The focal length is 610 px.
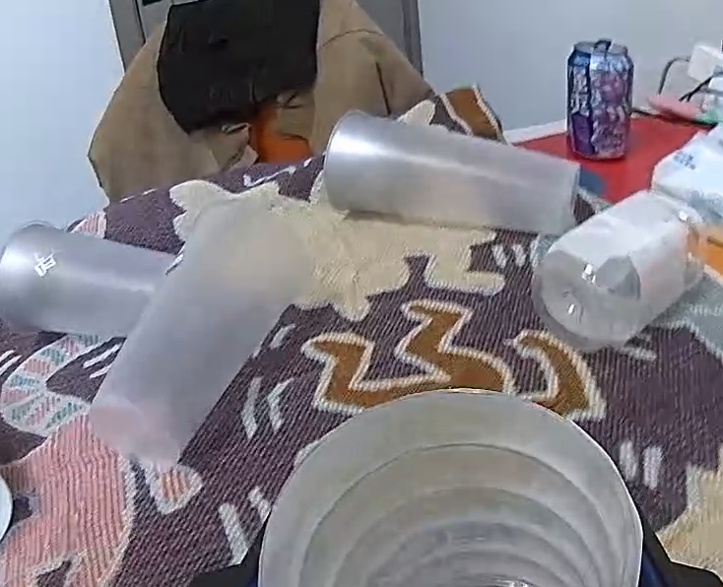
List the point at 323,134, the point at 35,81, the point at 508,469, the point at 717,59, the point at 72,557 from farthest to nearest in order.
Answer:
the point at 35,81 > the point at 323,134 > the point at 717,59 > the point at 72,557 > the point at 508,469

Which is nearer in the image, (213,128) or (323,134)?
(323,134)

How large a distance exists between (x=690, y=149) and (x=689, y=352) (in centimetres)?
20.2

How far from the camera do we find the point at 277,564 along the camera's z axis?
0.283ft

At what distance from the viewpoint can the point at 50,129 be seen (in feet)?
4.988

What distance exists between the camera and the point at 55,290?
1.299 ft

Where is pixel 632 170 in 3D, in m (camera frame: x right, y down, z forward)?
(0.257, -0.125, 0.537)

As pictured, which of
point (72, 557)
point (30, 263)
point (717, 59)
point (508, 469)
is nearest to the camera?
point (508, 469)

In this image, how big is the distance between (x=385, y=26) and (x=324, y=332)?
1642 mm

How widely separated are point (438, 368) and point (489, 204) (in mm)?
162

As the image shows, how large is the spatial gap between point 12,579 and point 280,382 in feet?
0.641

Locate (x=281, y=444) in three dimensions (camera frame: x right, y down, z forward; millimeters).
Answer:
(-44, 79, 312)

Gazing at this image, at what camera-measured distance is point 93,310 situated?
0.402m

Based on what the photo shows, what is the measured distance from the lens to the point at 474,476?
0.096m

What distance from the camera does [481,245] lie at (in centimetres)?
44.4

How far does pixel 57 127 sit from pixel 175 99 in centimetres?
79.0

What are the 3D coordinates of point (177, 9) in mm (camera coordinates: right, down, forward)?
(-342, -512, 973)

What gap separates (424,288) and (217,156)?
0.717 metres

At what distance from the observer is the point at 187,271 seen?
342mm

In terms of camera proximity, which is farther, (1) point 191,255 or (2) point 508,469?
(1) point 191,255

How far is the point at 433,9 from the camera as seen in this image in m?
1.697

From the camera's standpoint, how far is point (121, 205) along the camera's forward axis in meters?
0.528

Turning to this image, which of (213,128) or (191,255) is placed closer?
(191,255)
